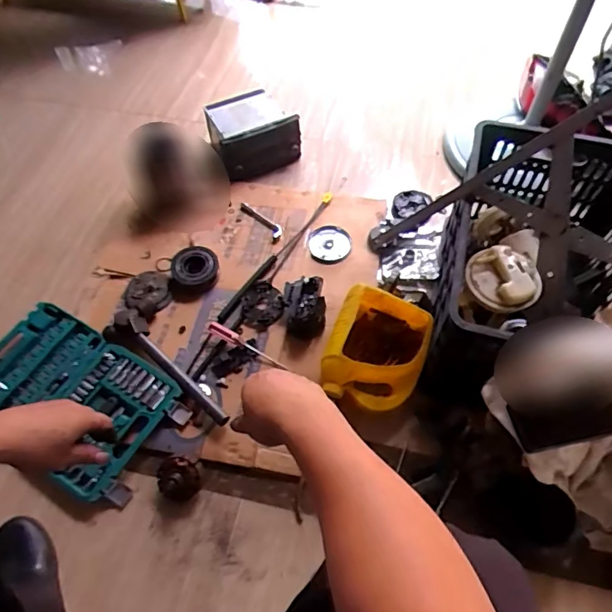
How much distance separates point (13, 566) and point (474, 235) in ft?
3.548

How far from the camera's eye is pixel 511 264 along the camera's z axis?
32.22 inches

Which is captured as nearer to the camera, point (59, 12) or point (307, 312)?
point (307, 312)

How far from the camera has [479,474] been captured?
0.840m

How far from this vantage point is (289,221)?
1.178 meters

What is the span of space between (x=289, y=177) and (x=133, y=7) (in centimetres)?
67.8

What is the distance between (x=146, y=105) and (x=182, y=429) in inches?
34.55

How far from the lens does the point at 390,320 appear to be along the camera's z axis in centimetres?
101.9

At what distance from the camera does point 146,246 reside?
3.600 feet

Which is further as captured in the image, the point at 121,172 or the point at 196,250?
the point at 121,172

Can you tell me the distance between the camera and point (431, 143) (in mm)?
1368

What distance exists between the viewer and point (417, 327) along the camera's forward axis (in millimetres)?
1001

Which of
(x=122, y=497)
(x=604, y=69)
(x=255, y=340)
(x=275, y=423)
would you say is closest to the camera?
(x=275, y=423)

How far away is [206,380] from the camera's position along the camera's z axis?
96.0 centimetres

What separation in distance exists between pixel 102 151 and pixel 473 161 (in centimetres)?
86.3

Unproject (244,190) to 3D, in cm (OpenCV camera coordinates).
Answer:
(-14.8, -27.7, 118.7)

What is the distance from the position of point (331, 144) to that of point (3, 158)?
0.834 m

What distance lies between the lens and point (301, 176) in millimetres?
1292

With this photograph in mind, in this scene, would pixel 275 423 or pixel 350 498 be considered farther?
pixel 275 423

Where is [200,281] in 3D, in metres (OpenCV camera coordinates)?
(-0.227, -0.052, 1.063)

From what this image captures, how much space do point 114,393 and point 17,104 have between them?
2.903 ft

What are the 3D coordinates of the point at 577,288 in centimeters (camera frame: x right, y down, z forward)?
(58.1, -3.8, 106.1)

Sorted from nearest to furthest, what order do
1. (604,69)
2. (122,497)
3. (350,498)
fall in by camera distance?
(350,498) → (122,497) → (604,69)
